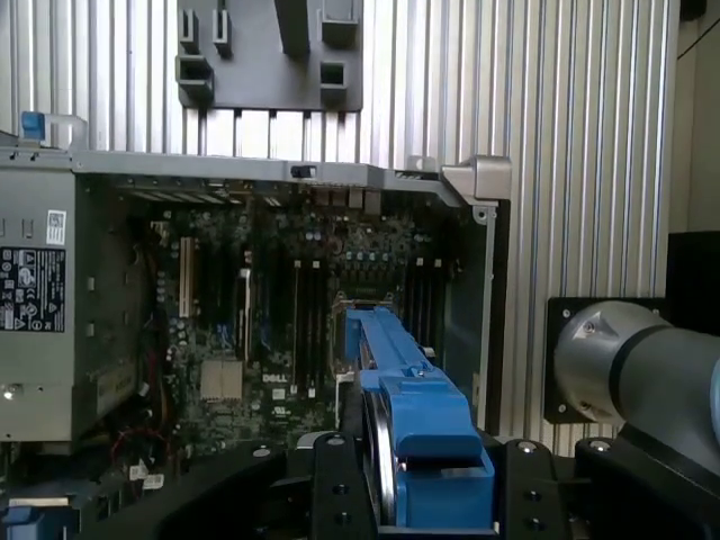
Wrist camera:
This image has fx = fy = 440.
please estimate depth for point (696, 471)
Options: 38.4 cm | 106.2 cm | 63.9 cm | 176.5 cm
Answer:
38.4 cm
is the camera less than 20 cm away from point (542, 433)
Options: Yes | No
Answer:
No
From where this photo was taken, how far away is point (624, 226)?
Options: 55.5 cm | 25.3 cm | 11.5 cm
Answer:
55.5 cm
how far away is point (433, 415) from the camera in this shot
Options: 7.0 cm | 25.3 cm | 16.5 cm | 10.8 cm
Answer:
10.8 cm
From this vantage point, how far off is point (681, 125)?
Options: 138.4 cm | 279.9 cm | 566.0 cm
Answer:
138.4 cm
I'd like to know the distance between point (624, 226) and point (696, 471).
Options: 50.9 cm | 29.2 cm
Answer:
29.2 cm
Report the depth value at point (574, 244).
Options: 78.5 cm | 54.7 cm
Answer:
54.7 cm
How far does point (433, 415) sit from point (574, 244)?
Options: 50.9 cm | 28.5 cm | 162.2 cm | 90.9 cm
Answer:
50.9 cm
